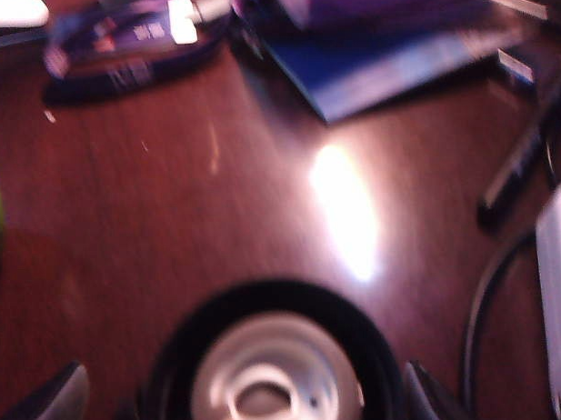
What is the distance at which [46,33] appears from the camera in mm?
325

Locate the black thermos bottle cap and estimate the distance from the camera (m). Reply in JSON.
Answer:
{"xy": [273, 356], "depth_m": 0.106}

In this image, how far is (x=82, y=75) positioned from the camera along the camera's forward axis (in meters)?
0.280

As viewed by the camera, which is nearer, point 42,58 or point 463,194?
point 463,194

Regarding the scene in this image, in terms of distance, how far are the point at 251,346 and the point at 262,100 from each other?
17.4 centimetres

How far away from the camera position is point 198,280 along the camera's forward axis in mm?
170

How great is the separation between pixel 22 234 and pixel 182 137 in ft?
0.298

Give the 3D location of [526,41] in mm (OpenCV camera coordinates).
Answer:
(153, -105, 255)

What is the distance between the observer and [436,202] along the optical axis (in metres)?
0.187

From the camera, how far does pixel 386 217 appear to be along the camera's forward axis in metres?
0.183

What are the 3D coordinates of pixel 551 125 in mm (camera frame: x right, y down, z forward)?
(137, -43, 208)

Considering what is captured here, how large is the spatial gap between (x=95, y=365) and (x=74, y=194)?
9.4cm

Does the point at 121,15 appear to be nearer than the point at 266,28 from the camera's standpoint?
No

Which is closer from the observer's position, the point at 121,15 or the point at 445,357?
the point at 445,357

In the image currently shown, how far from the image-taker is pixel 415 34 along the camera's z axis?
0.842ft

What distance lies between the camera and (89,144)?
233 millimetres

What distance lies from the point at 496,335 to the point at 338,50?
0.618 feet

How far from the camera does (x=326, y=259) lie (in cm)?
17.2
